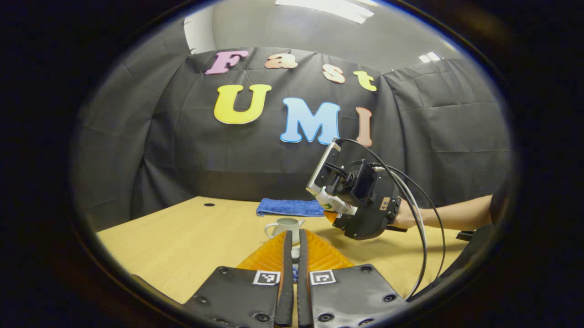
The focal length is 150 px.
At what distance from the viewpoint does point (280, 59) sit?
2.810ft

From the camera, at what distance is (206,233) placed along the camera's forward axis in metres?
0.347

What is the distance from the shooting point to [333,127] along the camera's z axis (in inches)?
34.33

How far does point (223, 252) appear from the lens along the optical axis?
10.44 inches

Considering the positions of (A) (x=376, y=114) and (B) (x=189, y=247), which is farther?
(A) (x=376, y=114)

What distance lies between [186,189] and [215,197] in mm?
218

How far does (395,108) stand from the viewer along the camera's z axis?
0.902m

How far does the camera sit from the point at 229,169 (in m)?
0.779

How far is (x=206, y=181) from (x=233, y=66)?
0.984 metres

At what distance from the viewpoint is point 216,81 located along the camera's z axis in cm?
76.1

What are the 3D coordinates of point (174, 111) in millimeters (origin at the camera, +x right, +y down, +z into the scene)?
(-791, -422, 673)

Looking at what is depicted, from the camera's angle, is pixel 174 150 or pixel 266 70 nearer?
pixel 174 150

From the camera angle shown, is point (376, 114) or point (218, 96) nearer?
point (218, 96)

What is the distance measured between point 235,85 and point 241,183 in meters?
0.743

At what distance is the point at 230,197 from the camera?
795mm

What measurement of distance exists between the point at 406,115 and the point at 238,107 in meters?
1.242

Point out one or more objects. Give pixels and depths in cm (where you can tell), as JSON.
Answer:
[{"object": "bottle", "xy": [335, 203]}, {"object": "wooden table", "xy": [182, 237], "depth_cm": 27.8}, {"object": "teapot lid", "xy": [295, 252]}, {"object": "white teapot", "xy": [285, 226], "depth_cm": 34.6}, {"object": "folded blue towel", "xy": [289, 207], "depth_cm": 64.6}]

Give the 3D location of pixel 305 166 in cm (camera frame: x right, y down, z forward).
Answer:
(8.0, 0.1, 84.0)
